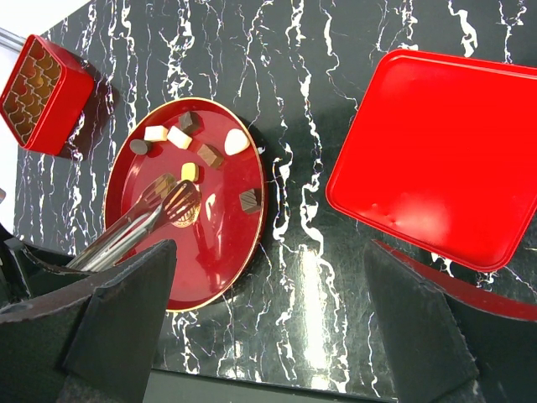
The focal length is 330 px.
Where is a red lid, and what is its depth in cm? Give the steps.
Location: (435, 170)
Endpoints: (412, 243), (487, 61)
Span in the image = √((487 − 412)² + (243 − 61)²) = 197 px
True span ≈ 18.9 cm
Depth = focal length × true span ÷ span in the image = 330 × 18.9 ÷ 197 = 31.7 cm
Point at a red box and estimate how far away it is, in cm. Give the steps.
Location: (47, 90)
Endpoints: (20, 143), (66, 50)
Span in the image = √((66 − 20)² + (143 − 50)²) = 104 px
True span ≈ 20.7 cm
Depth = focal length × true span ÷ span in the image = 330 × 20.7 ÷ 104 = 65.7 cm
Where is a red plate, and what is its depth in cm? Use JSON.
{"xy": [215, 247], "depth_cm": 44.7}
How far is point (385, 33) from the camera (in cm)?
37.0
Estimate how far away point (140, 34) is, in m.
0.583
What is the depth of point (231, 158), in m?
0.449
